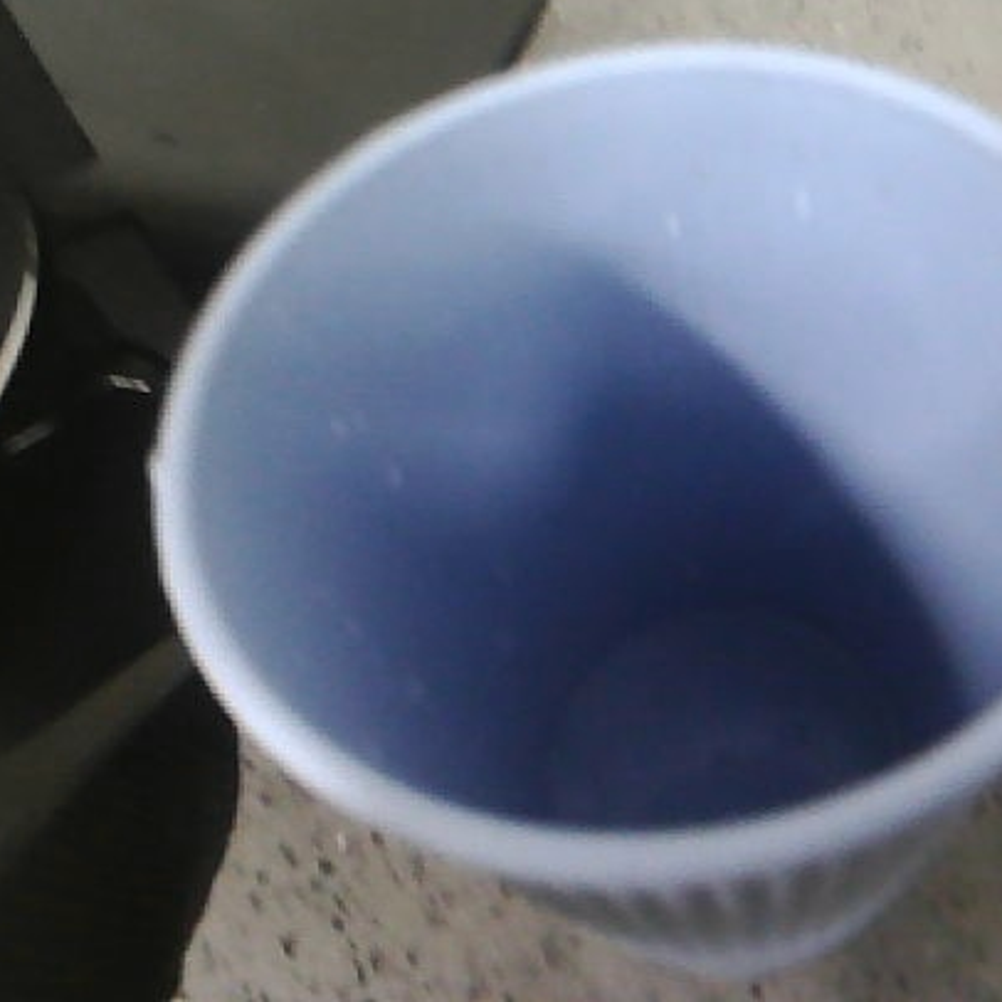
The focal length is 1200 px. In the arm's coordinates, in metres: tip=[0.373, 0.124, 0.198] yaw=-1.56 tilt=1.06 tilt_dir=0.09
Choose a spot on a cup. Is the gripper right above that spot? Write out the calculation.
Cup: pixel (672, 457)
Where the gripper would land: (739, 920)
Gap right in the image: about -0.002 m
Gap up in the image: about 0.046 m
Image right, in the arm's axes = (cos(yaw), sin(yaw)) = (cos(-1.56), sin(-1.56)) = (0.011, -1.000)
Image up, in the arm's axes = (-sin(yaw), cos(yaw)) = (1.000, 0.011)
Move = gap right * image right + gap up * image up = -0.002 * (0.011, -1.000) + 0.046 * (1.000, 0.011) = (0.046, 0.003) m
Target = tip + move = (0.373, 0.124) + (0.046, 0.003) = (0.419, 0.127) m
Distance to move = sqrt(0.046^2 + 0.003^2) = 0.046 m
Lined up (within 0.02 m)? 0.046 >= 0.02, so no
